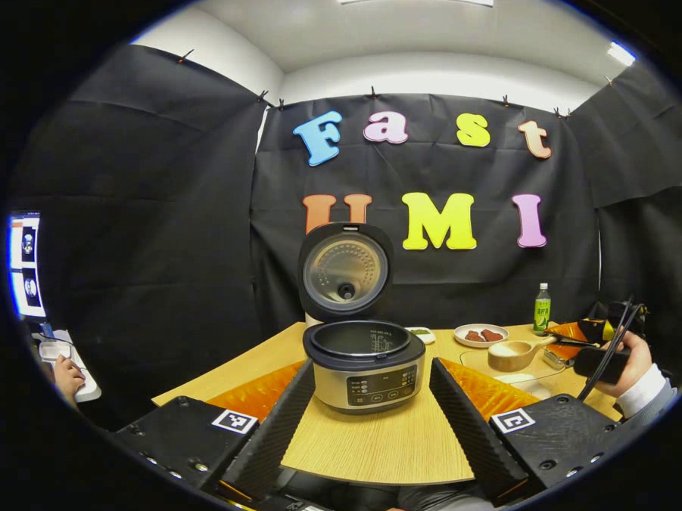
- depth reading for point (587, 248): 72.6 cm
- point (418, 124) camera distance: 102.1 cm
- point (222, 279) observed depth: 97.7 cm
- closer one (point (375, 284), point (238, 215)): point (375, 284)
